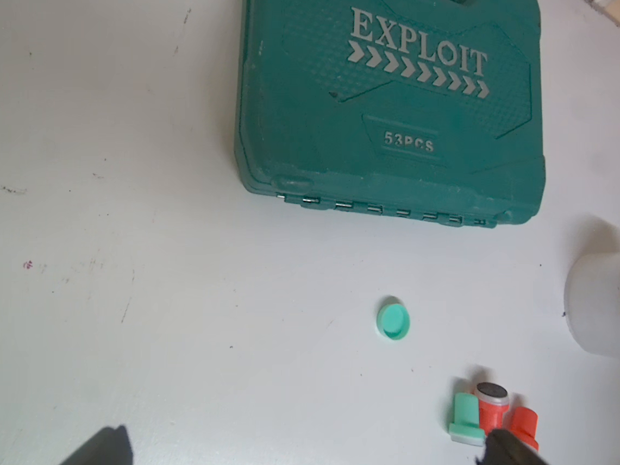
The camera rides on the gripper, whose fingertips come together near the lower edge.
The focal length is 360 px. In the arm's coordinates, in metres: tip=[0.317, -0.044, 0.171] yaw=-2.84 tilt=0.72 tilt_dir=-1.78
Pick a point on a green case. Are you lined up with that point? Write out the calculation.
Green case: pixel (390, 74)
Going straight down, the gripper lands at: (210, 356)
Offset right in the picture ≈ 0.103 m
Offset up in the picture ≈ 0.177 m
Picture right, in the arm's axes = (cos(yaw), sin(yaw)) = (cos(-2.84), sin(-2.84)) = (-0.955, -0.297)
Picture up, in the arm's axes = (-sin(yaw), cos(yaw)) = (0.297, -0.955)
Move = offset right × picture right + offset up × picture up = 0.103 × (-0.955, -0.297) + 0.177 × (0.297, -0.955) = (-0.046, -0.200) m
Goal = tip + move = (0.317, -0.044) + (-0.046, -0.200) = (0.271, -0.244) m
Length of the move = √((-0.046)² + (-0.200)²) = 0.205 m
Lined up (within 0.02 m)? 0.205 ≥ 0.02, so no
